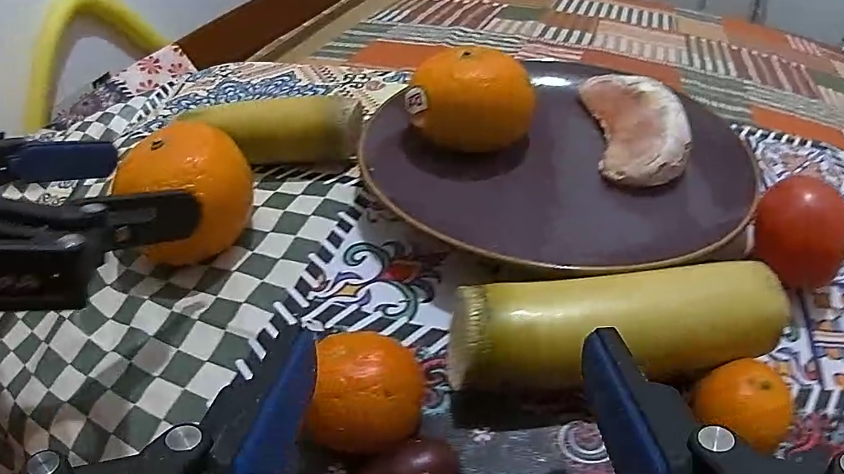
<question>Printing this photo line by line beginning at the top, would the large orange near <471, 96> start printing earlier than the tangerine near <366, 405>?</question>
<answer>yes</answer>
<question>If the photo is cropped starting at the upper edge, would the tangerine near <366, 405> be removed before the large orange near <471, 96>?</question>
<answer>no</answer>
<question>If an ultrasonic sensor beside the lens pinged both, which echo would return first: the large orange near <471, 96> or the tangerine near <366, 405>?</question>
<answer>the tangerine</answer>
